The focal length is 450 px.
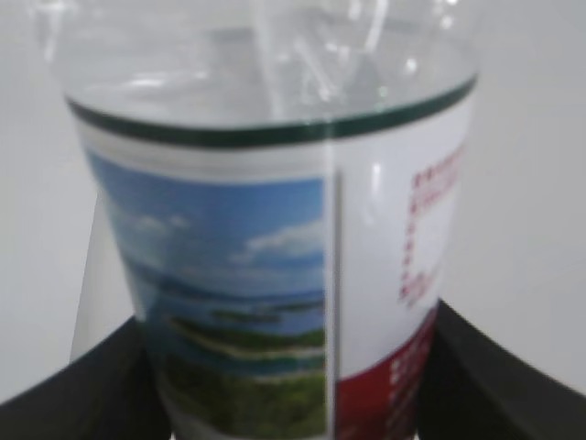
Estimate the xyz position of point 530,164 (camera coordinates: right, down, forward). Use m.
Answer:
(0.133, -0.022, 0.255)

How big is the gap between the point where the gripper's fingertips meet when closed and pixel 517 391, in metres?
0.06

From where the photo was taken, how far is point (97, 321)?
0.702 ft

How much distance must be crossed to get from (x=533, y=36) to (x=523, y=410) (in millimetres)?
263

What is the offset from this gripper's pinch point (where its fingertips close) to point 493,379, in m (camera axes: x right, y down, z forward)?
(0.034, 0.003, -0.047)

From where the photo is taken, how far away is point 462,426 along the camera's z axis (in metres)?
0.08

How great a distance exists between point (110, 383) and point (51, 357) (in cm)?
17.1

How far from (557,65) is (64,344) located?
0.989 ft

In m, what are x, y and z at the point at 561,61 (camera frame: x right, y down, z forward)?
(0.153, -0.081, 0.260)

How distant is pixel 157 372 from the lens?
9.1 cm

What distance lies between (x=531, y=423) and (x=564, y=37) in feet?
0.89

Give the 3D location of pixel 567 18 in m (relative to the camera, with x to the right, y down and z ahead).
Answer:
(0.160, -0.109, 0.266)

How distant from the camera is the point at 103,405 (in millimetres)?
67

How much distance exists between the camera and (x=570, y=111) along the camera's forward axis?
0.25 meters

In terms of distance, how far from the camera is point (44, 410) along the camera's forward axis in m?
0.07

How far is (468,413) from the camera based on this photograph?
7.7 centimetres

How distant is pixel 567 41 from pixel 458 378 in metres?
0.26

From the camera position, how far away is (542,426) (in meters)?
0.06

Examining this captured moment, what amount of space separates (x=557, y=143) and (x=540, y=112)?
0.80 inches

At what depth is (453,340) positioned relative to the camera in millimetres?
87
